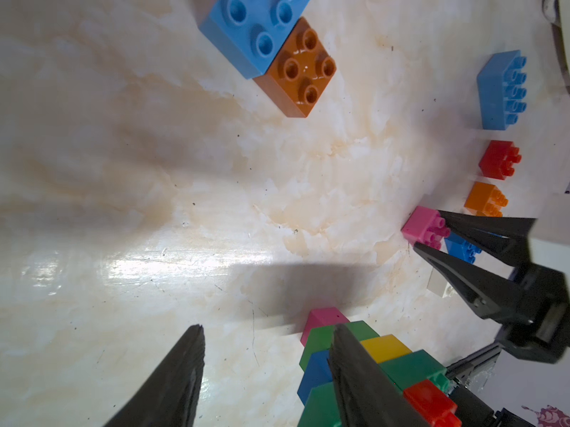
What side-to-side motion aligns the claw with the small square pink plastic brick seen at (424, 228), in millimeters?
right 152 mm
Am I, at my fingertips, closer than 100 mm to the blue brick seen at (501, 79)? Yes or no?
no
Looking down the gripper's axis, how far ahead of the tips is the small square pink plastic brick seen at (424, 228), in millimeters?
~130 mm
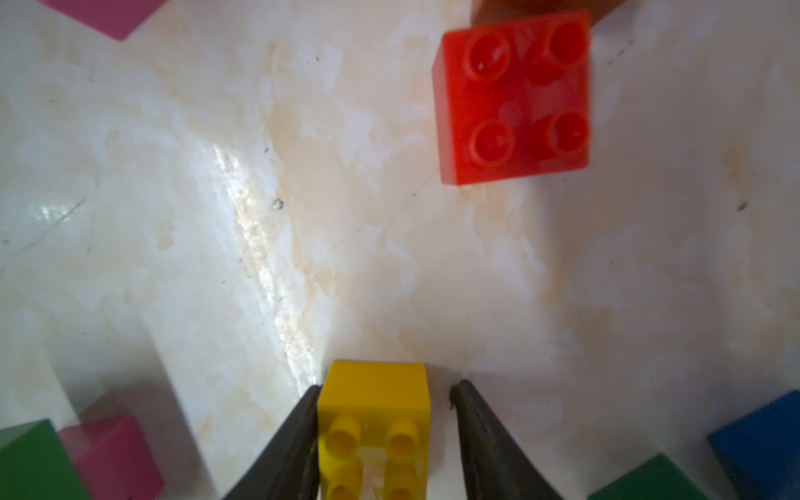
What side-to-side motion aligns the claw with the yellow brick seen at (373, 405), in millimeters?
left 6 mm
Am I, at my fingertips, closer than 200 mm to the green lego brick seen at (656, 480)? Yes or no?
yes
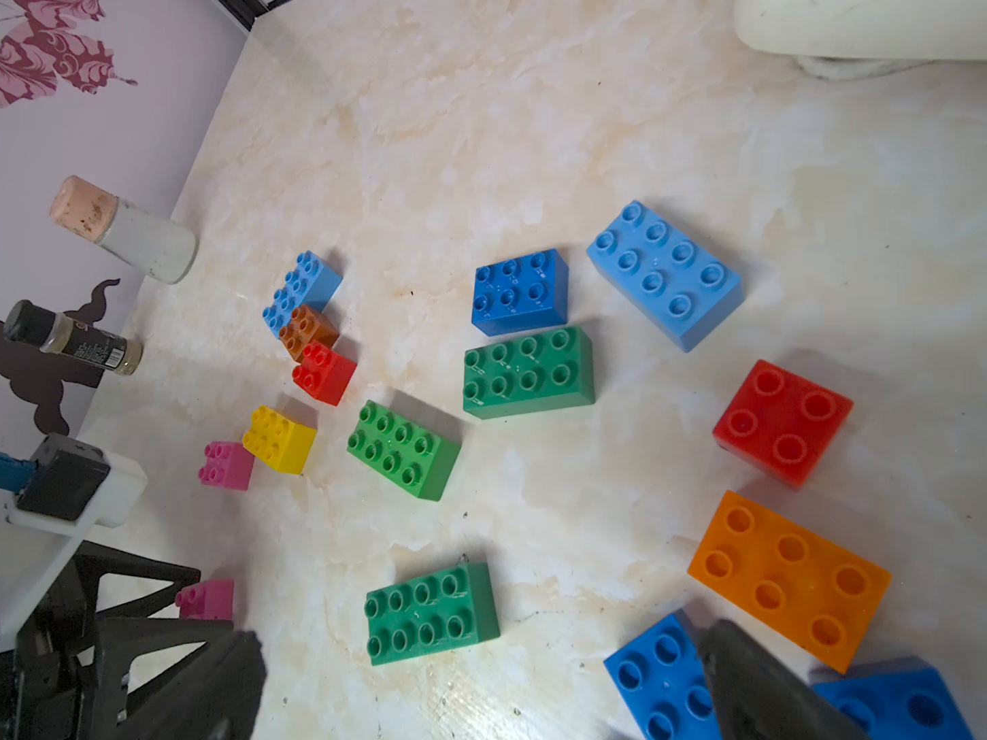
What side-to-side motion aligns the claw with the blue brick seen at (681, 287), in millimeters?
right 85 mm
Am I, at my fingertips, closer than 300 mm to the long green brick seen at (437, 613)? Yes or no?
yes
